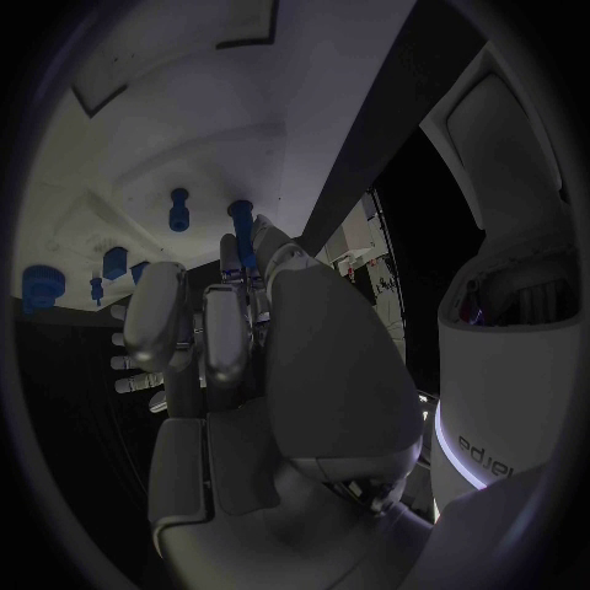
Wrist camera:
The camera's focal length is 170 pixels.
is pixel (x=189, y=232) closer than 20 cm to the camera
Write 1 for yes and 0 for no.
1
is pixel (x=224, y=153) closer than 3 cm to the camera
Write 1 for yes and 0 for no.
0
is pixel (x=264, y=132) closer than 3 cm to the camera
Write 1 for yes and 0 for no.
0
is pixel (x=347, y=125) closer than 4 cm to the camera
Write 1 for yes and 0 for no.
0
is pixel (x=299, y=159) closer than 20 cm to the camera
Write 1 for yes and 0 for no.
1
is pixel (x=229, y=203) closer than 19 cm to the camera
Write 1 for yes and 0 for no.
1
